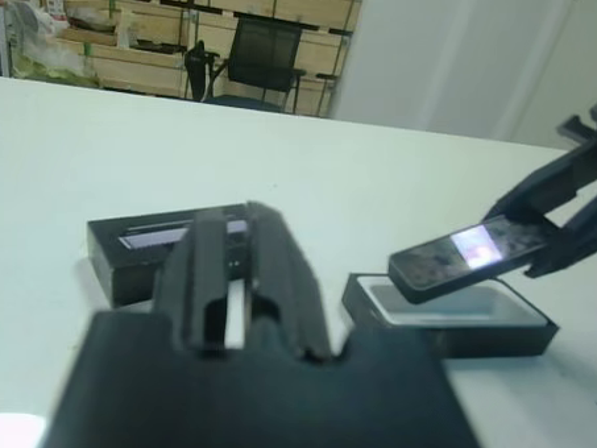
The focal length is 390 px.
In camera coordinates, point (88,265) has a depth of 8 in.
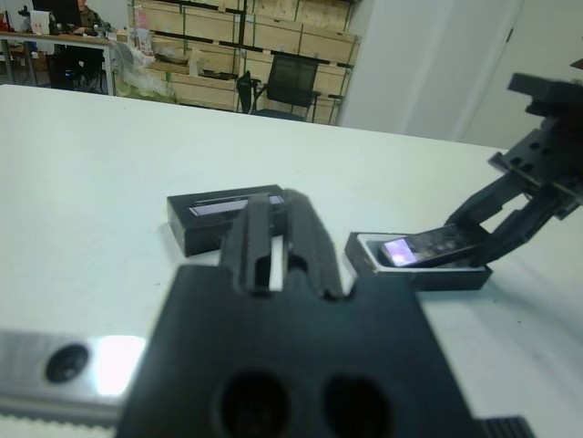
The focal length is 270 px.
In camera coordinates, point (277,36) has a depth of 92 in.
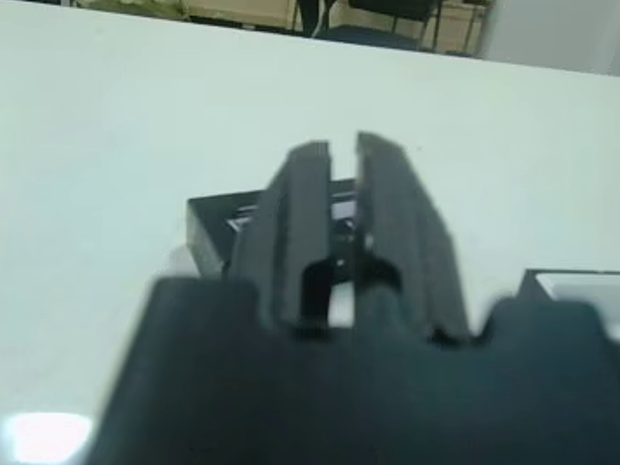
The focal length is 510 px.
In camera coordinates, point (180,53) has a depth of 20 in.
